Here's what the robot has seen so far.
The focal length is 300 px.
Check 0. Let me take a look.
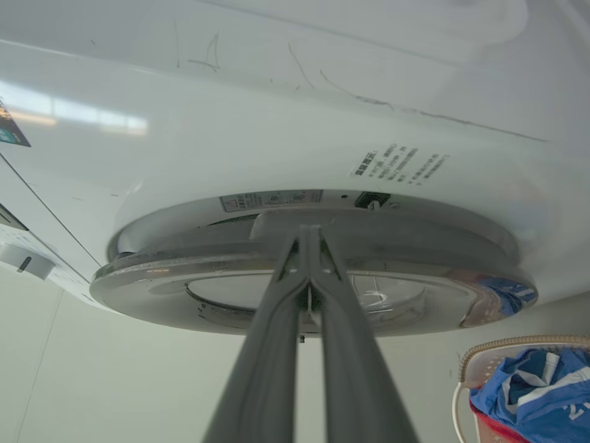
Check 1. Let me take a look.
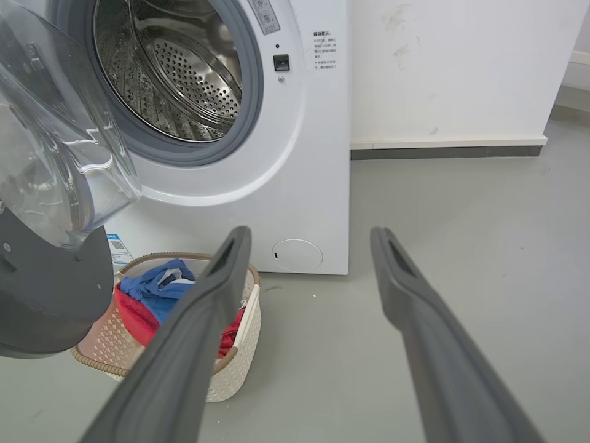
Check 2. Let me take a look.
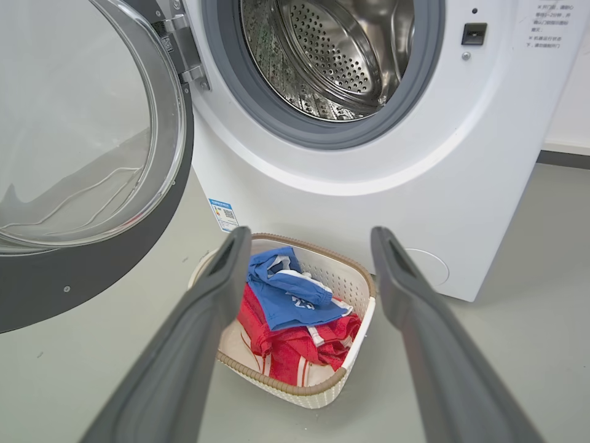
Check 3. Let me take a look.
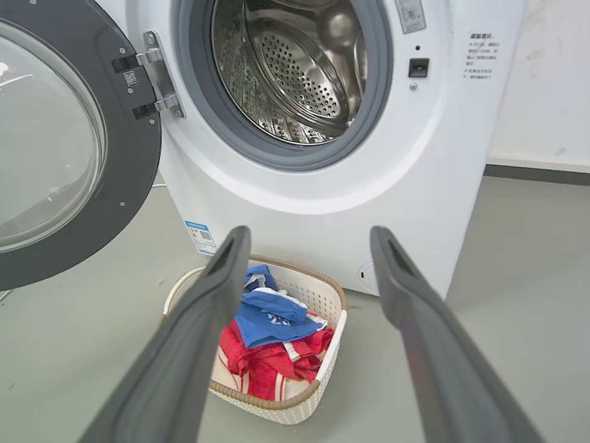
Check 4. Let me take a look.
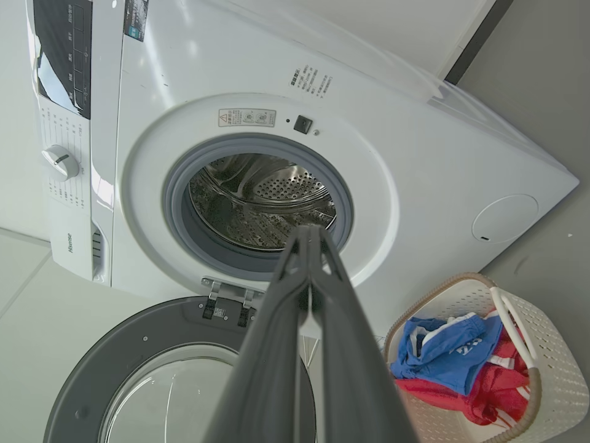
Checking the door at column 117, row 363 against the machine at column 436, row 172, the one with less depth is the machine.
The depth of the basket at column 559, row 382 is 358 mm.
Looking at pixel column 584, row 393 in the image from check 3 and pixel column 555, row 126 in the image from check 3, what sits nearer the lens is pixel column 584, row 393 in the image from check 3.
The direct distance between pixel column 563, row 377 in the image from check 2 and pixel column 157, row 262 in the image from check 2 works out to 904 mm.
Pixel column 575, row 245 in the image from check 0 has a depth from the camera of 292 mm.
